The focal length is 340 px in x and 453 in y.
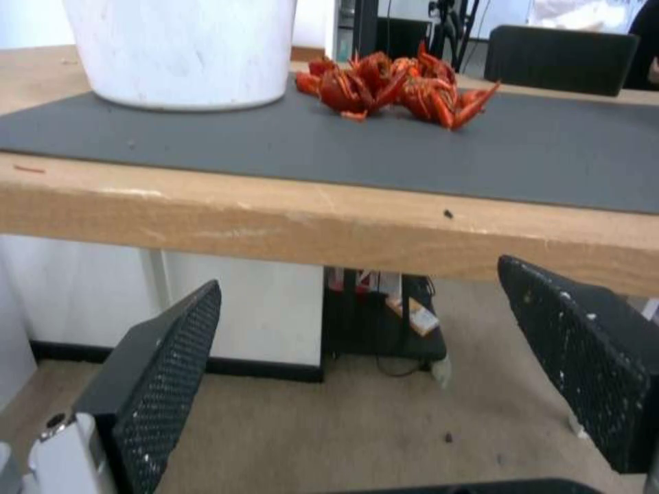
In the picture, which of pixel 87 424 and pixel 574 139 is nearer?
pixel 87 424

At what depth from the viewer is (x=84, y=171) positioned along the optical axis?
0.172m

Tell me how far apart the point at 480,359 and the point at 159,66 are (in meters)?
1.243

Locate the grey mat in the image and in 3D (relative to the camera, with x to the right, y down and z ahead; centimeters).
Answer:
(412, 165), at (5.5, -4.3, 21.4)

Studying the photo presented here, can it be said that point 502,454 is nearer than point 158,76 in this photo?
No

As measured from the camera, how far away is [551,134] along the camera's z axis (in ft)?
1.028

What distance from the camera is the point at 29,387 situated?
3.381 ft

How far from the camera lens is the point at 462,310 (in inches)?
55.40

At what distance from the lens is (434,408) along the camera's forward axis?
104.0cm

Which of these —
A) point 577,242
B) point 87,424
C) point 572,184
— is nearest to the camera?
point 87,424

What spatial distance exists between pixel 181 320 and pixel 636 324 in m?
0.112

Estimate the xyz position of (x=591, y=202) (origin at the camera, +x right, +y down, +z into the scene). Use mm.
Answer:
(153, -23, 190)

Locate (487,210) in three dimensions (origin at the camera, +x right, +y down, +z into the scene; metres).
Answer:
(0.084, -0.018, 0.174)

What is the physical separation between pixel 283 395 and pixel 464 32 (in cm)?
167.3

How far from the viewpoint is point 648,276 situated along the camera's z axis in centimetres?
15.9

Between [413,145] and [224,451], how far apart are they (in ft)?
2.848

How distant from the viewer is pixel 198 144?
0.216 meters

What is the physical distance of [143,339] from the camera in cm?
8.4
